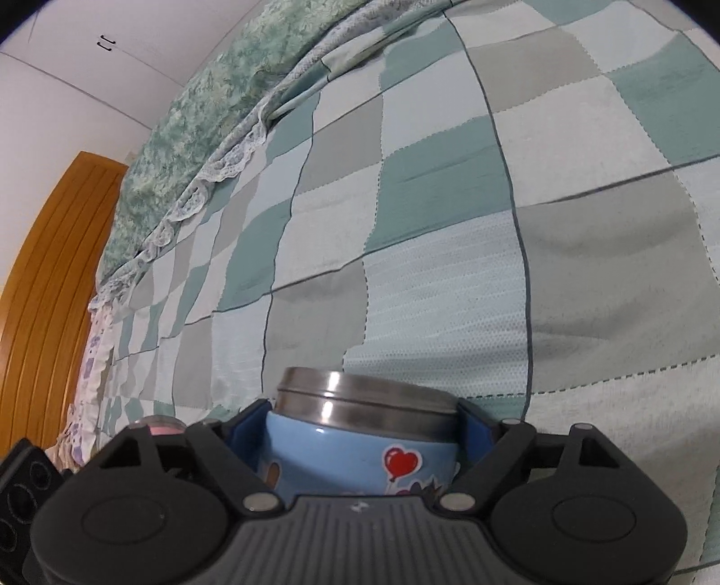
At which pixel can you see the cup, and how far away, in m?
[356,455], 0.101 m

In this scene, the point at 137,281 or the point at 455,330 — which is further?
the point at 137,281

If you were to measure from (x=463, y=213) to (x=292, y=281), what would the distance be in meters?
0.136

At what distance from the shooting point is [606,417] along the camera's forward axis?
0.322ft

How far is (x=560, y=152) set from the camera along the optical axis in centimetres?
14.3

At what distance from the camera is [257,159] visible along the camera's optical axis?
1.359 ft

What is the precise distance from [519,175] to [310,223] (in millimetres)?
168

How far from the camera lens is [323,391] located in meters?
0.112

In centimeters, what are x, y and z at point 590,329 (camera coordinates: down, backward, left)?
(0.2, -11.4, -9.2)

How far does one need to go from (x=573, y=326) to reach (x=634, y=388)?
38 mm

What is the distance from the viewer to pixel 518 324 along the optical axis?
136mm

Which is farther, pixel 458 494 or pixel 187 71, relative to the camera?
pixel 187 71

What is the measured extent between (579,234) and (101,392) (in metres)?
1.104

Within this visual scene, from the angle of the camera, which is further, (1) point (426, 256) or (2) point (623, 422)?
(1) point (426, 256)

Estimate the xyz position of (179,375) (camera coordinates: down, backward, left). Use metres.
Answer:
(0.061, -0.351, 0.219)

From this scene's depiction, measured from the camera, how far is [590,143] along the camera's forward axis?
0.430 feet

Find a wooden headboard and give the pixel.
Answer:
[50,288]

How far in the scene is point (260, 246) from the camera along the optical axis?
0.305 m

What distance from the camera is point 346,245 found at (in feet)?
0.747
